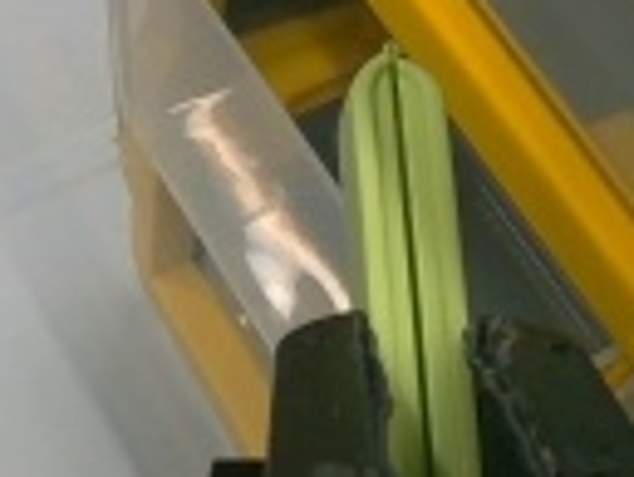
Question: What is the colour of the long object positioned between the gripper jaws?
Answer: Green

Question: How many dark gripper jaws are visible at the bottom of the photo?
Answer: Two jaws

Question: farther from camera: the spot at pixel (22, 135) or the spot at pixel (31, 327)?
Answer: the spot at pixel (31, 327)

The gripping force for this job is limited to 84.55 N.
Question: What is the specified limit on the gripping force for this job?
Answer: 84.55 N

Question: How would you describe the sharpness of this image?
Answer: The image is soft and blurry, with little fine detail.

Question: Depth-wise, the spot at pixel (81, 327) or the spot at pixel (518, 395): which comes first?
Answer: the spot at pixel (518, 395)

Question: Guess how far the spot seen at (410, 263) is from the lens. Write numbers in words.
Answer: nine centimetres

